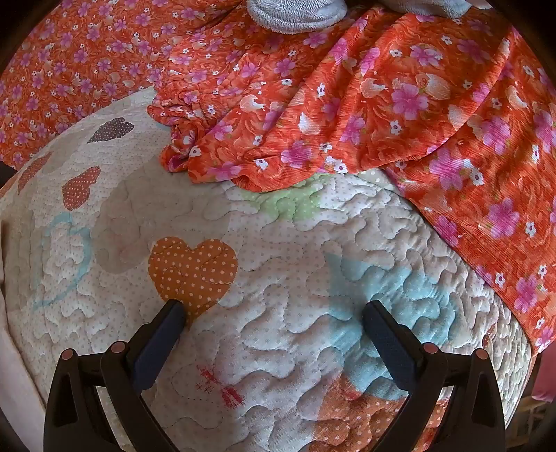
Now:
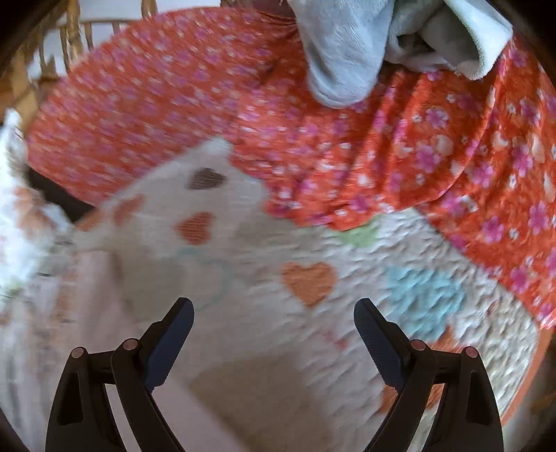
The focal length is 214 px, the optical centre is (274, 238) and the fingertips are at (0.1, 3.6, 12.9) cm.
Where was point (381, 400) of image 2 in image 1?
out of view
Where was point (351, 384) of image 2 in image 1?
out of view
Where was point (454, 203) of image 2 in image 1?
[449, 167]
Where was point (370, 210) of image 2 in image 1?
[311, 165]
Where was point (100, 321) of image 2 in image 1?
out of view
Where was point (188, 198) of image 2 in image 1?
[86, 152]
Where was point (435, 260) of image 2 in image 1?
[413, 252]
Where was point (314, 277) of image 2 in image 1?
[200, 265]
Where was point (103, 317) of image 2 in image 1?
out of view
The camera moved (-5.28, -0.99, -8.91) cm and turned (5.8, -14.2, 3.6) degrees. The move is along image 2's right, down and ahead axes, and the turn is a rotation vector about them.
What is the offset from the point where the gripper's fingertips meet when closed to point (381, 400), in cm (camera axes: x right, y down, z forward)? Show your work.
In image 1: out of view, so can't triangulate
Depth ~ 11.7 cm
Right of the camera ~ 8.5 cm
Down from the camera ~ 12.9 cm
From the fingertips = (right, down, depth) - fingertips = (8.5, 12.9, 11.7) - (0.1, 3.6, 12.9) = (8.4, 9.3, -1.2) cm
If I closed now, would that point be between the fingertips? no
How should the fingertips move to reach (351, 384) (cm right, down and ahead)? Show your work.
In image 1: out of view, so can't triangulate
Depth ~ 13.5 cm
Right of the camera ~ 6.2 cm
Down from the camera ~ 11.8 cm
From the fingertips = (right, down, depth) - fingertips = (6.2, 11.8, 13.5) - (0.1, 3.6, 12.9) = (6.1, 8.2, 0.6) cm
If I closed now, would that point be between the fingertips? no
